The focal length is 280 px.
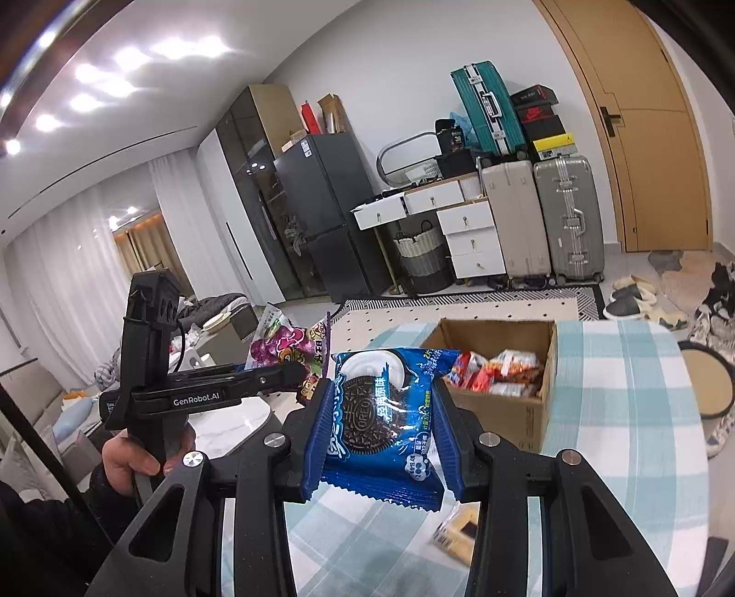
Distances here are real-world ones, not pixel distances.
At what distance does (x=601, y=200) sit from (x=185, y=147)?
16.144 feet

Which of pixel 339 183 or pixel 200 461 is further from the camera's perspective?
pixel 339 183

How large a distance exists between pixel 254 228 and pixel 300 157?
132.0 cm

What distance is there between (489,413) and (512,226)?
5.420 feet

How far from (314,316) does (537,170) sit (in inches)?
92.11

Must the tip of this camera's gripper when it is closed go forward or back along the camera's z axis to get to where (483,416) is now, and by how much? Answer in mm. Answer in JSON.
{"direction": "forward", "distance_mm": 207}

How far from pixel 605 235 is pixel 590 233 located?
61.9 cm

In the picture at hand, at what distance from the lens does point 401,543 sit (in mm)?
267

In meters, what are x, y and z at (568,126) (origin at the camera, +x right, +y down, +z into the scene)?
(1.406, -1.435, 1.385)

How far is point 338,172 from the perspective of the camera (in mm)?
2216

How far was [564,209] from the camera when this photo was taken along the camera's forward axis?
1362 mm

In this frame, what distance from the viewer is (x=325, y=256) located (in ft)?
8.66

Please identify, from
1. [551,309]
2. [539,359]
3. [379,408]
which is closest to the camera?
[379,408]

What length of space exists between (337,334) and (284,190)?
5.319 ft

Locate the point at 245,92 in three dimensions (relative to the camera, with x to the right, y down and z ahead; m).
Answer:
(-1.485, -2.472, 2.079)

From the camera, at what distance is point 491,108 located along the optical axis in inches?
51.58

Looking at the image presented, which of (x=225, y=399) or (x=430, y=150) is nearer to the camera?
(x=225, y=399)

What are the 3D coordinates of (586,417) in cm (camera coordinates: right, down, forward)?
(30.7, 14.9, 31.9)

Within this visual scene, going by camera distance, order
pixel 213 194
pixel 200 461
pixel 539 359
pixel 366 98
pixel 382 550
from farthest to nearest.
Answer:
1. pixel 213 194
2. pixel 366 98
3. pixel 539 359
4. pixel 382 550
5. pixel 200 461

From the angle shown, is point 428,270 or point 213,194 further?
point 213,194

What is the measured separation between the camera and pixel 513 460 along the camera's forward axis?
0.07 meters

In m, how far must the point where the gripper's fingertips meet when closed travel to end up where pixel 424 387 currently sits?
0.02

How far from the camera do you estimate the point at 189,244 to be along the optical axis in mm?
3151

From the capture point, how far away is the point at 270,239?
3.04 m

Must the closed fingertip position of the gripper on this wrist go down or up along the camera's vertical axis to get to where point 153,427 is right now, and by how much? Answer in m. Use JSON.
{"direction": "down", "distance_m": 0.037}

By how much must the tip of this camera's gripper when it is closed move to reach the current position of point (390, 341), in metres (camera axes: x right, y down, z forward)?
(0.025, 0.031, 0.657)

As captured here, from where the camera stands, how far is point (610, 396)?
1.059ft
